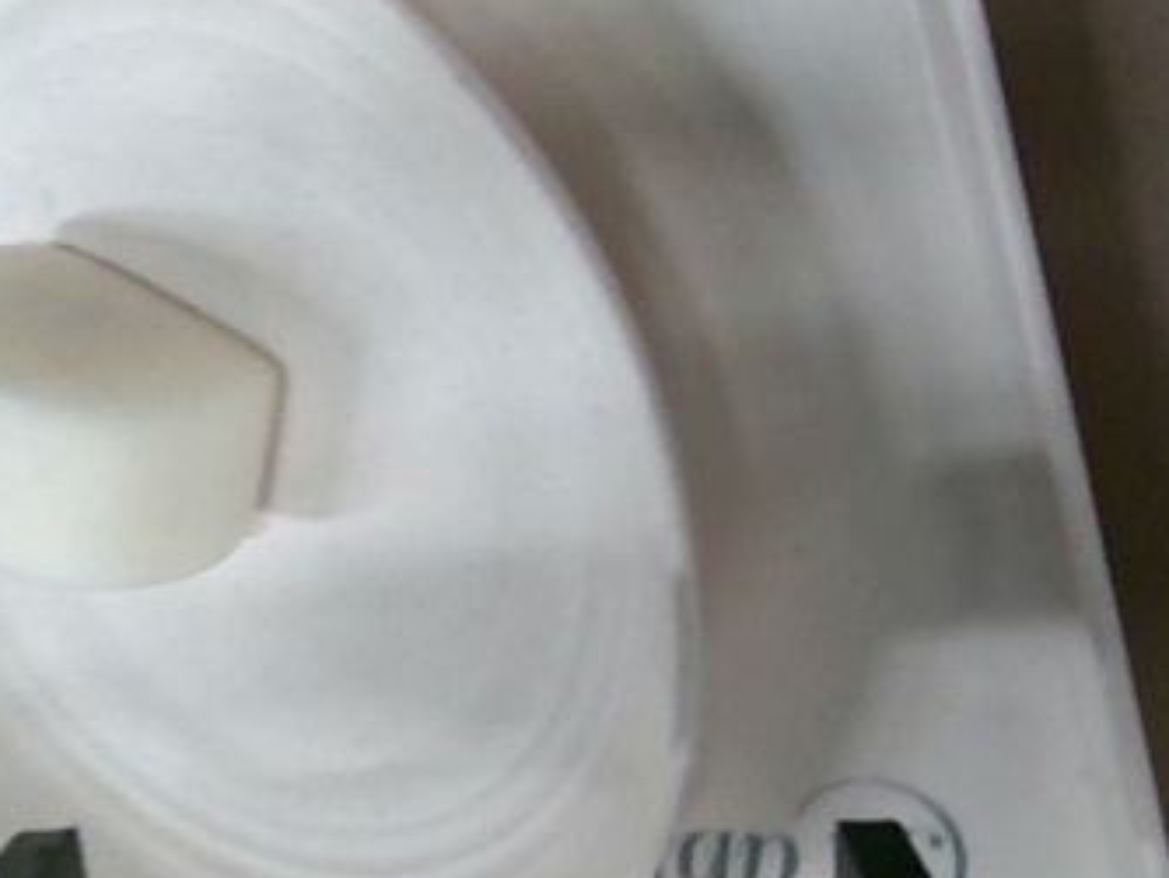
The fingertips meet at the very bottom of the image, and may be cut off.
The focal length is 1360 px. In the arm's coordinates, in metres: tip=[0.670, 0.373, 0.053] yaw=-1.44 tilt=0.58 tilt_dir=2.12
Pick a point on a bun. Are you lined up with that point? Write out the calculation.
Bun: pixel (85, 411)
Going straight down, the gripper lands at: (649, 657)
Offset right in the picture ≈ -0.074 m
Offset up in the picture ≈ 0.039 m
Picture right, in the arm's axes = (cos(yaw), sin(yaw)) = (cos(-1.44), sin(-1.44)) = (0.130, -0.991)
Picture up, in the arm's axes = (-sin(yaw), cos(yaw)) = (0.991, 0.130)
Move = offset right × picture right + offset up × picture up = -0.074 × (0.130, -0.991) + 0.039 × (0.991, 0.130) = (0.029, 0.078) m
New position = tip + move = (0.670, 0.373) + (0.029, 0.078) = (0.699, 0.451) m
Length of the move = √(0.029² + 0.078²) = 0.083 m
Lined up (within 0.02 m)? 0.083 ≥ 0.02, so no
